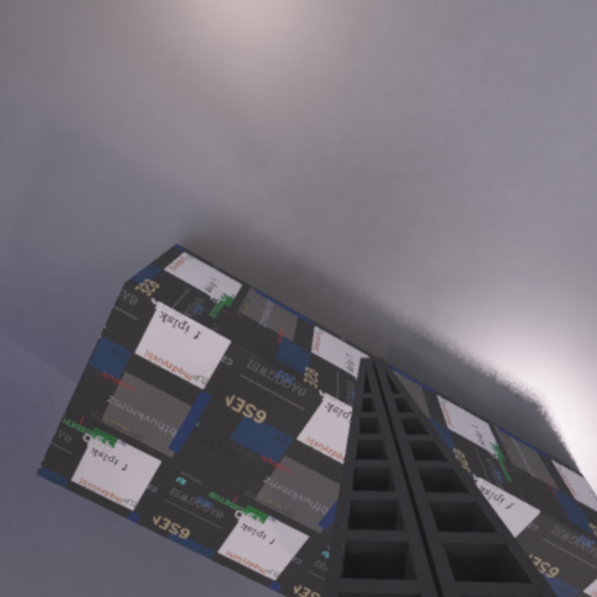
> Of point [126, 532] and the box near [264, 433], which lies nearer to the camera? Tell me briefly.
the box near [264, 433]
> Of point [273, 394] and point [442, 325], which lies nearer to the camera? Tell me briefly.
point [273, 394]
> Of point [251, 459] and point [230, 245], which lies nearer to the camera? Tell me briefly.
point [251, 459]
